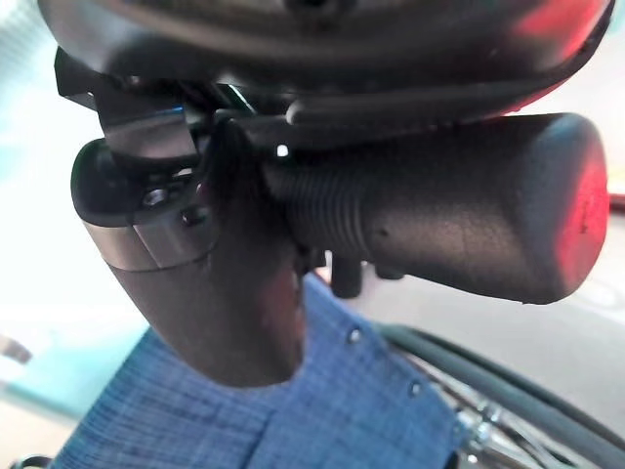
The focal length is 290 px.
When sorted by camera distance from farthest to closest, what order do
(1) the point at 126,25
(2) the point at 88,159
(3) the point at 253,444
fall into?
(3) the point at 253,444, (2) the point at 88,159, (1) the point at 126,25

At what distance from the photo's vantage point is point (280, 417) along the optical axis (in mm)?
179

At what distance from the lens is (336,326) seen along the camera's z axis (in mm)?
209

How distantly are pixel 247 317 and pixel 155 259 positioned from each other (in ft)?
0.093

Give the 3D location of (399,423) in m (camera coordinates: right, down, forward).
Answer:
(0.079, 0.161, 0.265)

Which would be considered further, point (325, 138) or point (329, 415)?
point (329, 415)

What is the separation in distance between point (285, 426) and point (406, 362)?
13.0 centimetres

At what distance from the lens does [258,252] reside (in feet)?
0.255

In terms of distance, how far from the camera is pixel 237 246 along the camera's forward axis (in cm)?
7.1

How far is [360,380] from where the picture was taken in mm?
228

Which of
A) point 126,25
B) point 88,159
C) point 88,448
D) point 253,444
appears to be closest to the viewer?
point 126,25

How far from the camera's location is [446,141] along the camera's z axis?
6.2 cm

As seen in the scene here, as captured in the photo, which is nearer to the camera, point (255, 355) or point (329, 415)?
point (255, 355)

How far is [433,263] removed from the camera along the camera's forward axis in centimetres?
6.6

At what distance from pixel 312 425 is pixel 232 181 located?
0.187 m

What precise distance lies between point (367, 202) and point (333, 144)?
0.018 meters

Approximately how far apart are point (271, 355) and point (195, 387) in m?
0.066

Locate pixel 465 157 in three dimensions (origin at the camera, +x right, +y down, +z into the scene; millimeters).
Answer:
(31, -17, 59)

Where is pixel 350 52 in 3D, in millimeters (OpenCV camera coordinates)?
(6, -31, 47)

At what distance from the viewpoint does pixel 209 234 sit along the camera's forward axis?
0.212 ft

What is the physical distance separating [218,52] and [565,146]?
63mm

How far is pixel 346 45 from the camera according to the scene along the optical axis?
0.151 ft

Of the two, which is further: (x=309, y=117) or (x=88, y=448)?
(x=88, y=448)
